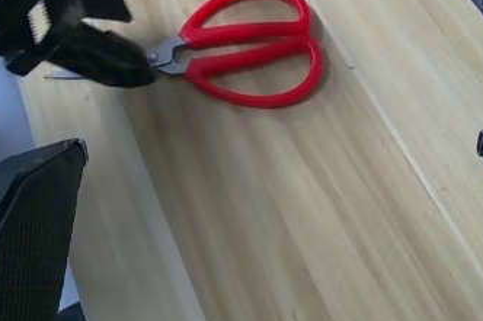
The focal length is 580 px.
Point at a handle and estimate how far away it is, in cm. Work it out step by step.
Location: (202, 68)
Opposite edges: (201, 90), (322, 64)
Size in pixels = √((322 − 201)² + (90 − 64)²) = 124 px
True size ≈ 7.3 cm
Distance = focal length × true size / size in pixels = 580 × 7.3 / 124 = 34.1 cm
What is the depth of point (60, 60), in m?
0.268
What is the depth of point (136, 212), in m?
0.301
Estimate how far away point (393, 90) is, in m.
0.340
